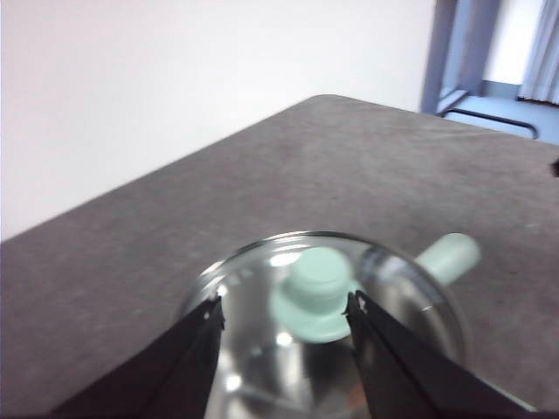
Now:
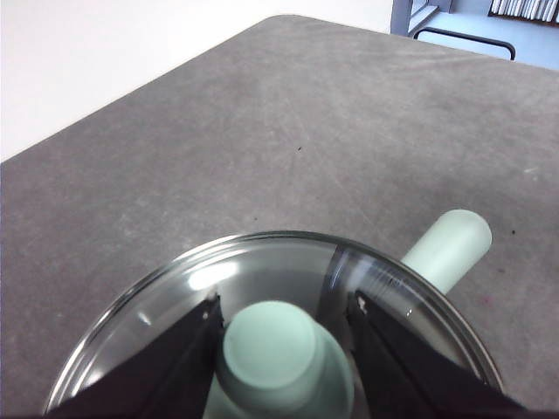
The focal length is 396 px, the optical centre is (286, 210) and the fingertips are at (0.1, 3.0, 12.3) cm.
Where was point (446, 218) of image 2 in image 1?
[444, 238]
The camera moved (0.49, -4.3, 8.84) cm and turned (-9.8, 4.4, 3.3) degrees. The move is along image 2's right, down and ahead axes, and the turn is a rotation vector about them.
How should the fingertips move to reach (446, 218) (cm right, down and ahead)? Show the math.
Match in image 1: (444, 238)
Lens distortion: small
Corrected for the turn = (444, 238) rotated by (9.8, -4.4, -3.3) degrees = (410, 162)
Parallax in y = 162 - 218 = -56 px
Pixels from centre = 162 - 210 = -48 px
Depth = (focal length · move down - pixels from centre · move ahead) / parallax = (396 · (-4.3) - (-48) · 8.84) / (-56) = (-1702.8 - (-424.32)) / (-56) = -1278.48 / (-56) = 22.8 cm
Right of the camera = (x - centre x) · depth / focal length = (446 - 286) · 22.8 / 396 = 9.2 cm
Down from the camera = (y - centre y) · depth / focal length = (218 - 210) · 22.8 / 396 = 0.5 cm
From the fingertips = (right, down, depth) - fingertips = (9.2, 0.5, 22.8) - (0.1, 3.0, 12.3) = (9.1, -2.5, 10.5) cm
Between the fingers? no
